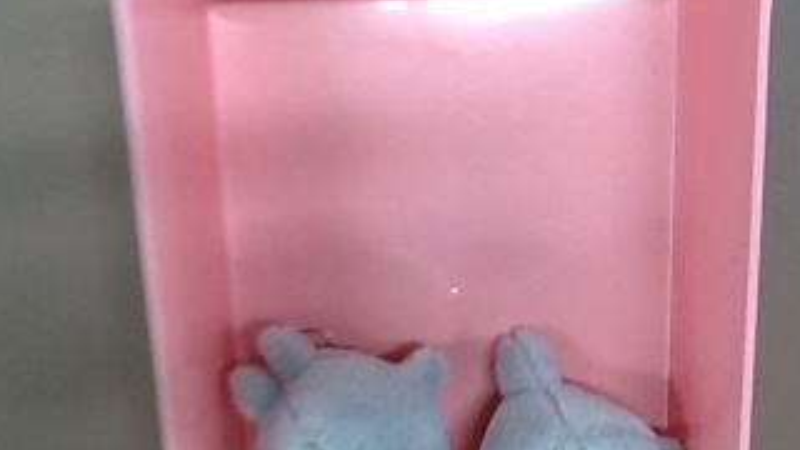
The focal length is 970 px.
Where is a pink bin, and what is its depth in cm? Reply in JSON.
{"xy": [446, 148], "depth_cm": 46.6}
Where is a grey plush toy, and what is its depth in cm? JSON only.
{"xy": [353, 441], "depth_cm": 43.3}
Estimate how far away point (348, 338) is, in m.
0.491
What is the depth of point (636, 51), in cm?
45.3
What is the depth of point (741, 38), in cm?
37.7
